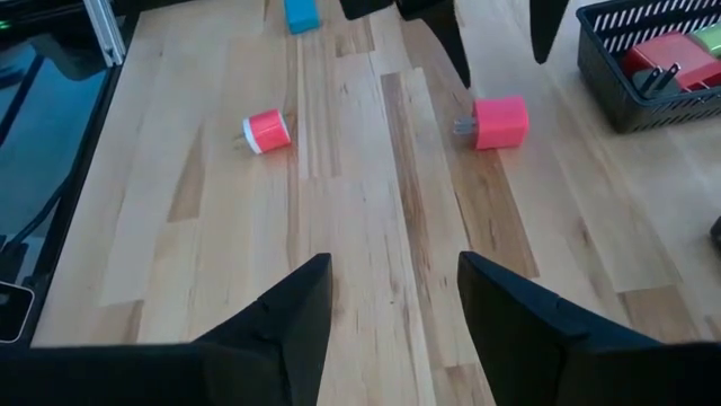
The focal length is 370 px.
### If the red plug block at (671, 49) had been mistakenly moved to exactly where the pink block at (499, 113) is, which way would it need to go back in the image, left or right?
right

### Suppose the pink block at (499, 113) slid a tiny bit left within the picture. Would its on-screen distance from the red plug block at (671, 49) grow?
yes

